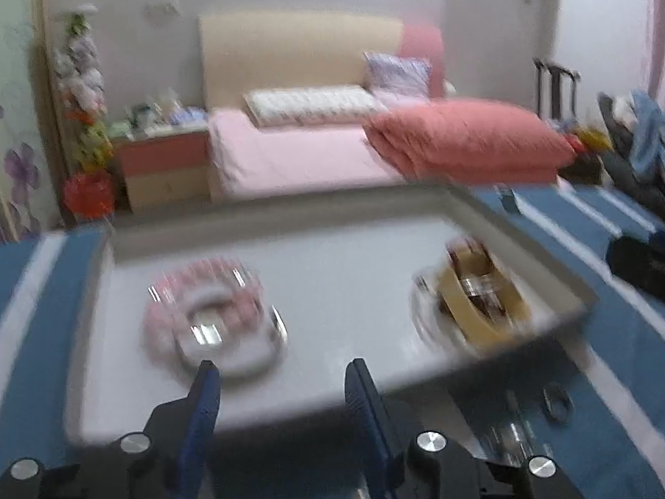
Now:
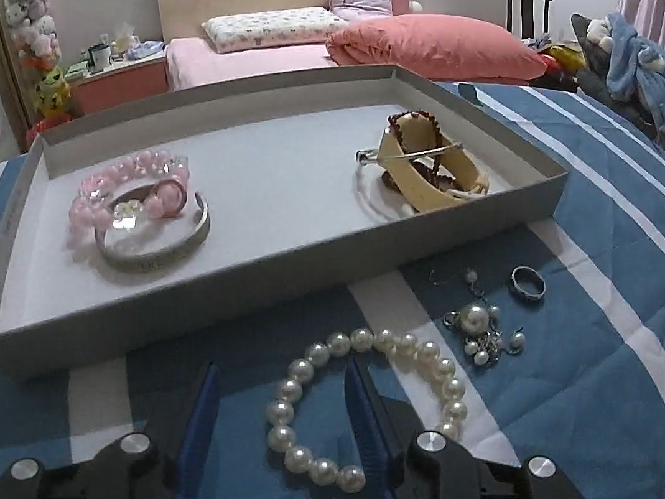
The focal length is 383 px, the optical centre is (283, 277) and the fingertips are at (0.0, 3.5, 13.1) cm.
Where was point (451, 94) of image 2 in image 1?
[497, 211]
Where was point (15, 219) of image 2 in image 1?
[92, 315]
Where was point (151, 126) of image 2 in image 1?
[218, 227]
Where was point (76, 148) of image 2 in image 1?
[142, 240]
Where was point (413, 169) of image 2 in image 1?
[469, 304]
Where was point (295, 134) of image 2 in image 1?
[355, 246]
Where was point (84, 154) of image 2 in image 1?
[150, 247]
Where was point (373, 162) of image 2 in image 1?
[432, 291]
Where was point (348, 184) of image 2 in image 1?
[406, 306]
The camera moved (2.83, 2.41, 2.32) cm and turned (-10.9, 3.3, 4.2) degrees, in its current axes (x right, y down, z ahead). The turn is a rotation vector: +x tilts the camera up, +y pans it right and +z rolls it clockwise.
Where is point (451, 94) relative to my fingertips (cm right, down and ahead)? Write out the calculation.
Match in image 1: (497, 211)
Lens distortion: too large to triangulate
Depth ≈ 26.5 cm
Right of the camera ≈ 13.7 cm
Down from the camera ≈ -14.9 cm
From the fingertips = (right, down, depth) - fingertips = (13.7, -14.9, 26.5) - (0.0, 3.5, 13.1) = (13.7, -18.4, 13.4) cm
Would closing now pinch that exact spot? no
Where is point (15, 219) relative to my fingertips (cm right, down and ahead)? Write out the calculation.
Match in image 1: (92, 315)
Lens distortion: too large to triangulate
Depth ≈ 18.2 cm
Right of the camera ≈ -15.7 cm
Down from the camera ≈ -3.4 cm
From the fingertips = (right, down, depth) - fingertips = (-15.7, -3.4, 18.2) - (0.0, 3.5, 13.1) = (-15.7, -6.9, 5.1) cm
Would closing now pinch that exact spot? no
